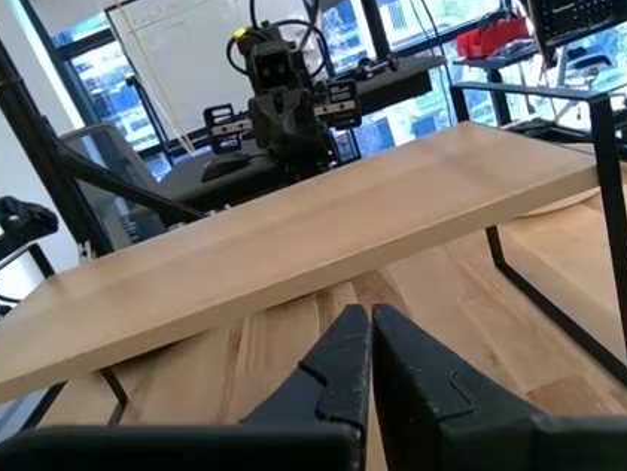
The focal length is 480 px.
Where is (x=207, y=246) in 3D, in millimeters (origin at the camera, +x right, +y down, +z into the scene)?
(-76, 8, 353)

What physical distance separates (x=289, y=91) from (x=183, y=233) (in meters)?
0.244

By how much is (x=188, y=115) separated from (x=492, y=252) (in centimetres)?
324.0

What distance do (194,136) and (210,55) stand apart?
1.865 ft

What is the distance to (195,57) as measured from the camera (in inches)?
129.63

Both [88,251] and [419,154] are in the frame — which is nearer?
[419,154]

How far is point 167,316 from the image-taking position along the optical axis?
260 mm

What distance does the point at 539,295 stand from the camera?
405mm

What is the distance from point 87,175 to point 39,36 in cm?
346.3

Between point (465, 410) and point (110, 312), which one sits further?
point (110, 312)

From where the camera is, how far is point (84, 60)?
3486 mm

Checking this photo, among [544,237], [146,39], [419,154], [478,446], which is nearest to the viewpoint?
[478,446]

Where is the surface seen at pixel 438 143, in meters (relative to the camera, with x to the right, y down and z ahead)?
(0.100, -0.073, 0.384)

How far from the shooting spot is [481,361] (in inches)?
14.16

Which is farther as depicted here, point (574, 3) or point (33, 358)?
point (574, 3)

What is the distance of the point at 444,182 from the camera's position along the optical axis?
29.4cm

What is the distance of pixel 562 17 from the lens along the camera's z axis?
7.104ft

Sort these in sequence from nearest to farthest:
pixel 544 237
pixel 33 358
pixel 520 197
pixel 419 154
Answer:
pixel 520 197 → pixel 33 358 → pixel 419 154 → pixel 544 237

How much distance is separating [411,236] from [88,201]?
0.665 m

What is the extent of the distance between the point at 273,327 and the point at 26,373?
289 millimetres

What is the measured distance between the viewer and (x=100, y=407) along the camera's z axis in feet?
1.647

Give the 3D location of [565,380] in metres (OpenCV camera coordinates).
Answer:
(0.166, 0.096, 0.313)

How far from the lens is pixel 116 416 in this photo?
473mm
